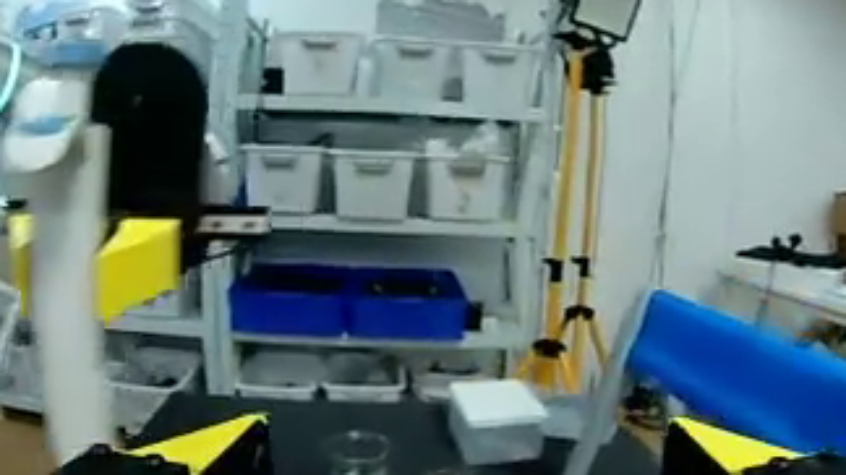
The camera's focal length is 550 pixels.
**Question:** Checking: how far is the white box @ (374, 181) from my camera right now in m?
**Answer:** 1.8 meters

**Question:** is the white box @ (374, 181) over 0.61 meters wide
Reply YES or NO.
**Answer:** NO

